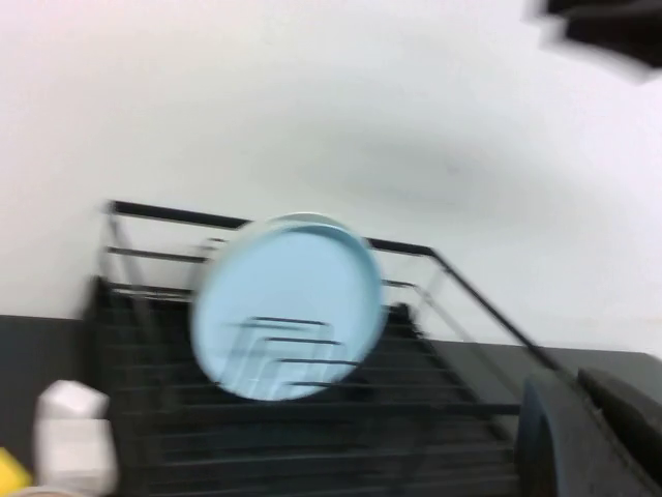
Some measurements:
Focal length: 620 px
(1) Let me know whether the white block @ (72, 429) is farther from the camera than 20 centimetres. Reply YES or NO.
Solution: YES
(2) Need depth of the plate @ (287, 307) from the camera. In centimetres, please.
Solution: About 63 centimetres
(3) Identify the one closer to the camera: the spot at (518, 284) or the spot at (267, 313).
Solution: The spot at (267, 313)
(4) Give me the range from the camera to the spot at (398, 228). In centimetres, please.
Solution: About 80 centimetres
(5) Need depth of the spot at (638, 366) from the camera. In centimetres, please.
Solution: About 109 centimetres
